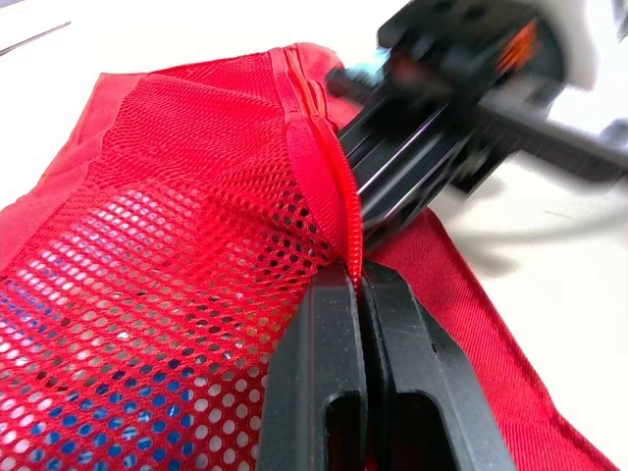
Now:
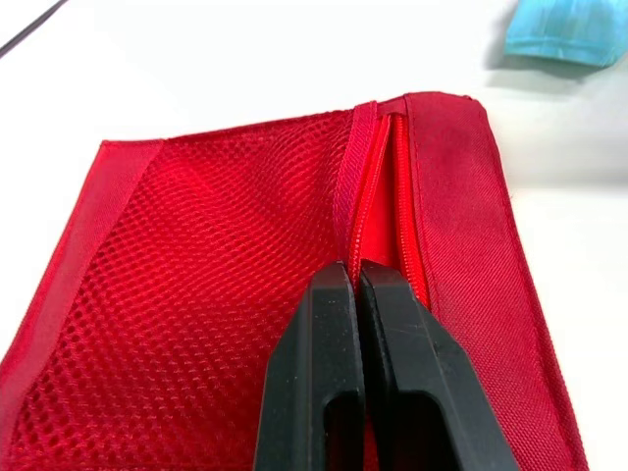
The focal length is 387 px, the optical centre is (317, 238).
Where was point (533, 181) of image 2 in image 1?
hidden
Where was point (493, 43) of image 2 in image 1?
hidden
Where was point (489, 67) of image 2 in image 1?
hidden
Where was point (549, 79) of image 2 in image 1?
hidden
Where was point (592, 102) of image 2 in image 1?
hidden
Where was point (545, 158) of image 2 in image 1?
hidden
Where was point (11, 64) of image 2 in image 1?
out of view
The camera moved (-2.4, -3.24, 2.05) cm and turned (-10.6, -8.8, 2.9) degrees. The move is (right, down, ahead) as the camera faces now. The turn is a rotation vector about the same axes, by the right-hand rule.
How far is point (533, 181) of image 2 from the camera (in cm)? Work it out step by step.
In image 1: hidden, so can't triangulate
Depth ≈ 13.9 cm
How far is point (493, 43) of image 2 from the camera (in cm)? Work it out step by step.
In image 1: hidden, so can't triangulate
Depth ≈ 19.0 cm
